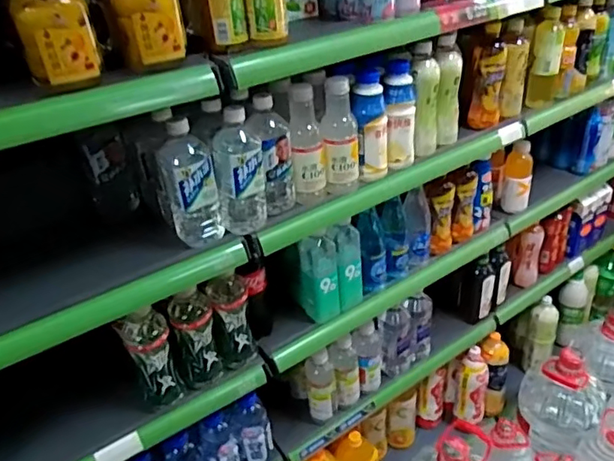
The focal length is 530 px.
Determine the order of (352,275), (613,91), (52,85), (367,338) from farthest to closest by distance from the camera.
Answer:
(613,91) > (367,338) > (352,275) > (52,85)

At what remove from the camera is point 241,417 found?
1.05 metres

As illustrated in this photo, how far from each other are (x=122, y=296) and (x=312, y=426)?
644mm

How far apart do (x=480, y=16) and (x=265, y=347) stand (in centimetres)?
71.8

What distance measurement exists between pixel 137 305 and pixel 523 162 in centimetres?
94.2

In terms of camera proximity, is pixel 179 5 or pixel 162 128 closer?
pixel 179 5

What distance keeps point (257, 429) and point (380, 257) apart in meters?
0.42

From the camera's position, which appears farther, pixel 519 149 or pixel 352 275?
pixel 519 149

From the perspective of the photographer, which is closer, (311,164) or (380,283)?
(311,164)

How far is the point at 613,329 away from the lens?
1505 mm

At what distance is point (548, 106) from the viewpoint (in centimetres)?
120.0

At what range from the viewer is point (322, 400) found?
1.15m

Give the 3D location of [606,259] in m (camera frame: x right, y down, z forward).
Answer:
(1.017, 0.098, 1.760)

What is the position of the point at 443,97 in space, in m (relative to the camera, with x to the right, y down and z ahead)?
(0.260, -0.251, 1.000)

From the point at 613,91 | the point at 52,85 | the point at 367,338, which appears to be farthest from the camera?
the point at 613,91

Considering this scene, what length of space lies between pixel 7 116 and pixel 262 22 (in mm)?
334

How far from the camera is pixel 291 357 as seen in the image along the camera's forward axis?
1.03 m

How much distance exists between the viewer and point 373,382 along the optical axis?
49.12 inches

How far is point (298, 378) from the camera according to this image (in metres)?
1.19

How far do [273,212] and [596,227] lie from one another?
1.17 metres

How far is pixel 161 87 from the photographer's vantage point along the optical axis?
677 mm

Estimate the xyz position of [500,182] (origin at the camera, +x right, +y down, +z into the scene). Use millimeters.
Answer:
(490, -122, 1328)

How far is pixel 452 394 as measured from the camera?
156.3cm
